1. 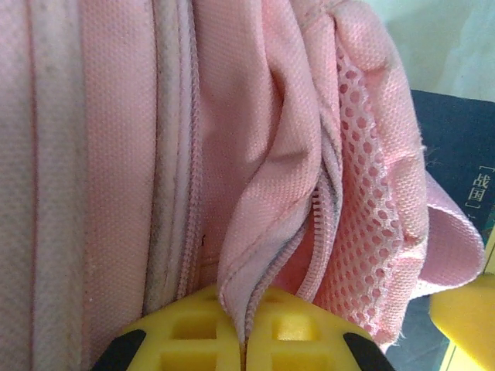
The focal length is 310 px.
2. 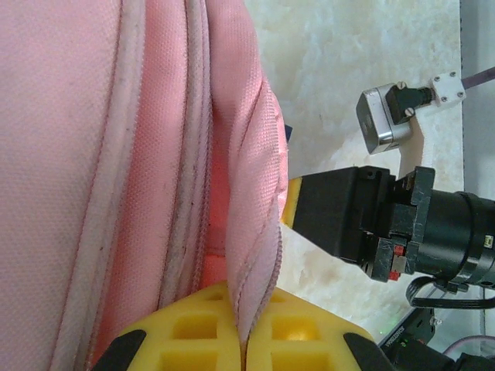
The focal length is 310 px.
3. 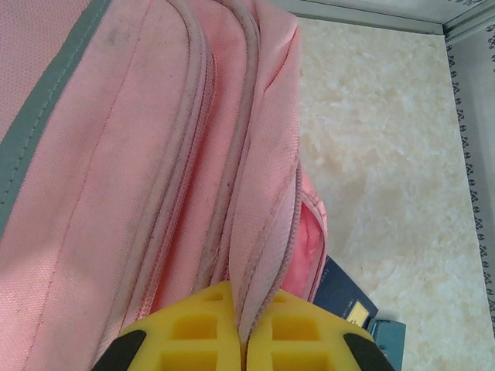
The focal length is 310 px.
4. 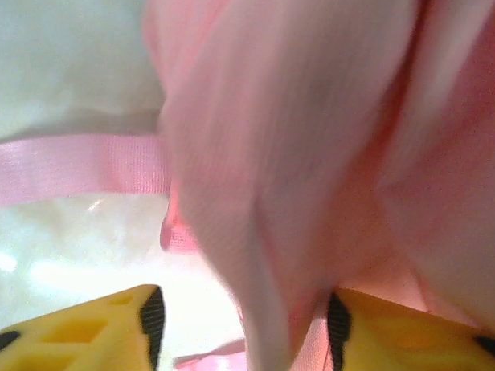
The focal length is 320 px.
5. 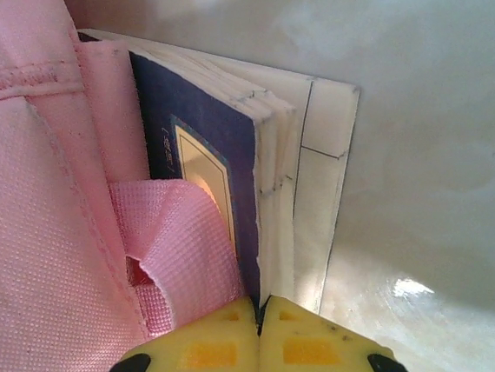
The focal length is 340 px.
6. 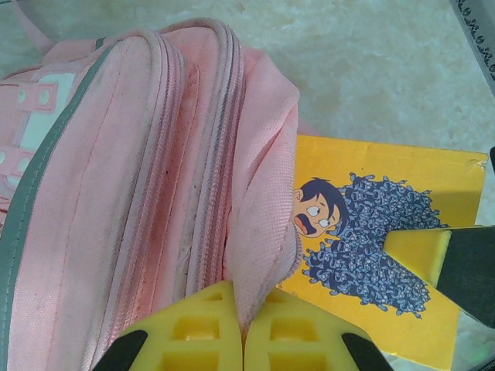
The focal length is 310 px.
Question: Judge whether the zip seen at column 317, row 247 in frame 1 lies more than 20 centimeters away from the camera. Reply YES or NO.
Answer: NO

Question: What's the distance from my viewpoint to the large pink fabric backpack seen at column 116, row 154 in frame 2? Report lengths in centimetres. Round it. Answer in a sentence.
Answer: The large pink fabric backpack seen at column 116, row 154 in frame 2 appears at a camera distance of 8 centimeters.

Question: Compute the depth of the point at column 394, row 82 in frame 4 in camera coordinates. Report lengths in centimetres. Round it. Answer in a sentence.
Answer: The distance between the lens and the point at column 394, row 82 in frame 4 is 8 centimeters.

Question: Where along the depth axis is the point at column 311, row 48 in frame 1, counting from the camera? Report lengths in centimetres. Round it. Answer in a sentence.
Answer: The range from the camera to the point at column 311, row 48 in frame 1 is 8 centimeters.

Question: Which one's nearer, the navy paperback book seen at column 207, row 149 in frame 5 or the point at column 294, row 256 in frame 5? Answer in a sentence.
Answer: Depth-wise, of the navy paperback book seen at column 207, row 149 in frame 5 and the point at column 294, row 256 in frame 5, the nearer is the navy paperback book seen at column 207, row 149 in frame 5.

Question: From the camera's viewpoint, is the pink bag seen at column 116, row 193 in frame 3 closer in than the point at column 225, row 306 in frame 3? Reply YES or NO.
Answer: NO

